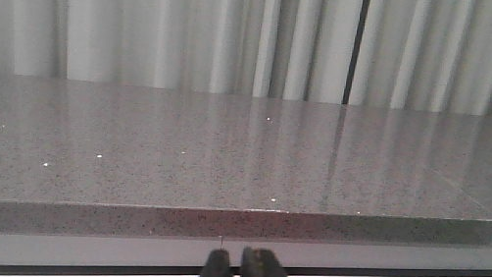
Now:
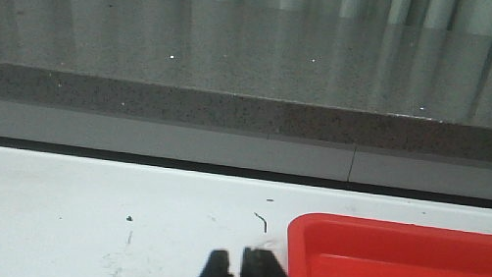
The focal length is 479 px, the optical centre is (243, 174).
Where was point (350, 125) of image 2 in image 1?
[214, 221]
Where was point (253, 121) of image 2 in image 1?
[127, 226]
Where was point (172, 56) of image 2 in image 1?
[46, 163]
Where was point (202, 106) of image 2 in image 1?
[77, 218]
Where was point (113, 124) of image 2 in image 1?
out of view
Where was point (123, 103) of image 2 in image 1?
out of view
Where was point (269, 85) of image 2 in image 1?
[140, 190]
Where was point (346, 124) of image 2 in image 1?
[210, 221]
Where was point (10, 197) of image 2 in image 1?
out of view
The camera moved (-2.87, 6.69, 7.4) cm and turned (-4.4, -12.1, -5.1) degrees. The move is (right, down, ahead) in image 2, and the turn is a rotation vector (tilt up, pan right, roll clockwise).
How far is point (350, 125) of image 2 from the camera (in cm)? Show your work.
Match in image 1: (214, 221)
Lens distortion: small
Without the rotation = (214, 221) rotated by (4.4, 12.1, 5.1) degrees = (313, 186)
Disparity in y = 186 − 125 = 61 px
Pixels from centre = 186 − 174 = 12 px
Depth = (focal length × move down − pixels from centre × move ahead) / disparity = (479 × 6.69 − 12 × 7.4) / 61 = (3204.51 − 88.8) / 61 = 3115.71 / 61 = 51.1 cm
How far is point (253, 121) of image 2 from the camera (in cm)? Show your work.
Match in image 1: (127, 226)
Lens distortion: small
Without the rotation = (127, 226) rotated by (4.4, 12.1, 5.1) degrees = (228, 182)
Disparity in y = 182 − 121 = 61 px
Pixels from centre = 182 − 174 = 8 px
Depth = (focal length × move down − pixels from centre × move ahead) / disparity = (479 × 6.69 − 8 × 7.4) / 61 = (3204.51 − 59.2) / 61 = 3145.31 / 61 = 51.6 cm
